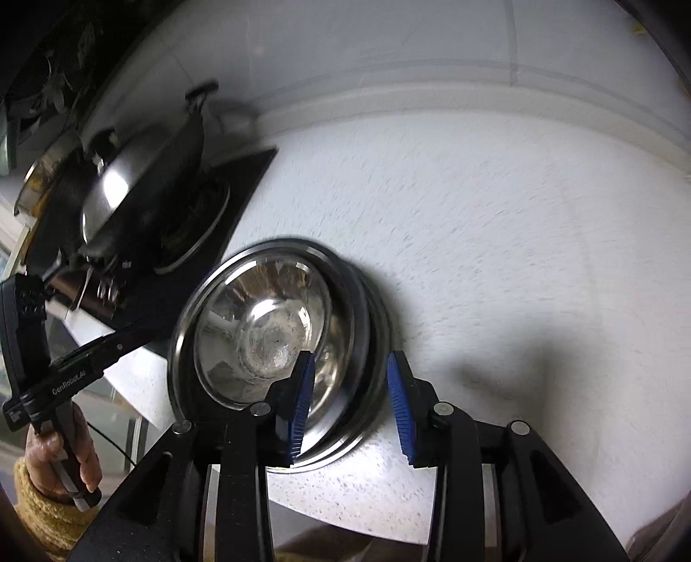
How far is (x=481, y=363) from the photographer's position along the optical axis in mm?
185

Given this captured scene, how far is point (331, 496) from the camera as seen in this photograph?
169mm

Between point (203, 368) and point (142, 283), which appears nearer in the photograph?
point (203, 368)

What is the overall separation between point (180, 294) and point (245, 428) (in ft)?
1.085

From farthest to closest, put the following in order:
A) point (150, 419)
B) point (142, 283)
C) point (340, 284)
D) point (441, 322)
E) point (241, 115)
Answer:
point (241, 115) > point (142, 283) > point (150, 419) > point (441, 322) > point (340, 284)

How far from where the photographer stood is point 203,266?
0.329m

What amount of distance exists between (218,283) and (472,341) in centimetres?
22.3

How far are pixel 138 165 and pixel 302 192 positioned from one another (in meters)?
0.237

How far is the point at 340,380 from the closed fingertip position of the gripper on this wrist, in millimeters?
24

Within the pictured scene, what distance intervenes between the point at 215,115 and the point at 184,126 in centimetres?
25.1

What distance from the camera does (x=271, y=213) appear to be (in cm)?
33.5

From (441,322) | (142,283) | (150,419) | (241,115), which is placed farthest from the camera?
(241,115)

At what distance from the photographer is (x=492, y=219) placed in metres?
0.235

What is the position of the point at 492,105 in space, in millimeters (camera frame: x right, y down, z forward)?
(241, -311, 312)

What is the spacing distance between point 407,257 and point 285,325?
0.127 m

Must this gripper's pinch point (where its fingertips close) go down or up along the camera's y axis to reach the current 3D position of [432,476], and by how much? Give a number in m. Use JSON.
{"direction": "down", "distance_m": 0.103}

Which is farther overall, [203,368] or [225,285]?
[225,285]

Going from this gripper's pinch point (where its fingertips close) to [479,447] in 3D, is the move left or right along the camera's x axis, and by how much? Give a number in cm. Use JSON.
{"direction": "right", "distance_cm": 3.4}

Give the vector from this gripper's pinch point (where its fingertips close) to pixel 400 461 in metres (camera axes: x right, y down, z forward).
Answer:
(0.039, 0.093, 0.040)

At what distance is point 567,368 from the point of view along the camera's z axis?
0.513 feet

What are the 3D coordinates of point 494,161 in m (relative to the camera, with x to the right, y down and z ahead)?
(0.185, -0.163, 0.267)

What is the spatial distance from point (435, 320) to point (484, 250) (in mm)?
84

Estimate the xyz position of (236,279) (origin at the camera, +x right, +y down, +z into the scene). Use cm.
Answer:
(-9.8, -1.0, 21.7)

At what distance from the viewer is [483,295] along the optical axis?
0.208 meters

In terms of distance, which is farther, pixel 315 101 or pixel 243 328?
pixel 315 101

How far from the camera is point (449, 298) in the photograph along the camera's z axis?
0.216 m

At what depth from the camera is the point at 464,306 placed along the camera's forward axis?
0.685 ft
